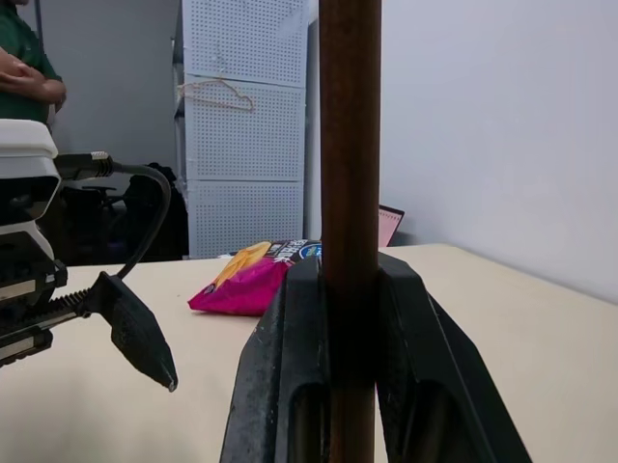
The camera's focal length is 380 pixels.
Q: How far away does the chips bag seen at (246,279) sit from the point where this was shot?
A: 18.3 inches
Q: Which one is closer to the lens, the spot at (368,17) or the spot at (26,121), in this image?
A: the spot at (368,17)
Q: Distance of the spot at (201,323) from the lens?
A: 17.7 inches
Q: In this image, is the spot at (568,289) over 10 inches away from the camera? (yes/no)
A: yes
